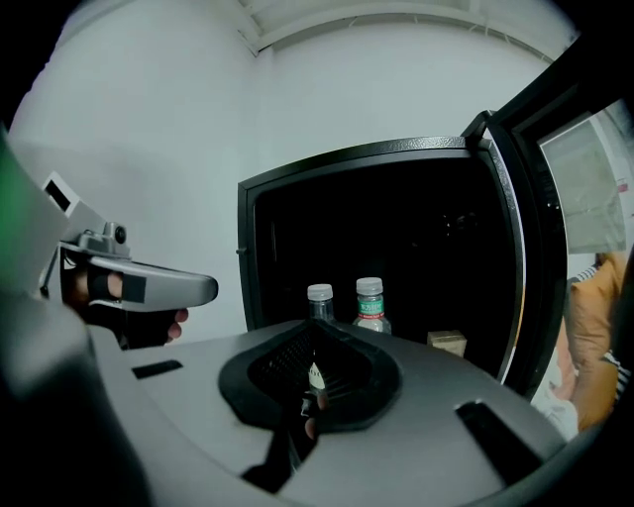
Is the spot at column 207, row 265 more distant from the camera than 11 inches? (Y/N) Y.
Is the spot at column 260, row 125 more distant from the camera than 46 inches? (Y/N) N.
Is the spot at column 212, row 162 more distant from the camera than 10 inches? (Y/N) Y.
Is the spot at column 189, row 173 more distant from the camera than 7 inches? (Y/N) Y.
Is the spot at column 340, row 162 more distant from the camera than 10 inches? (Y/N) N.
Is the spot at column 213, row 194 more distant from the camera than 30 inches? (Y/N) N.
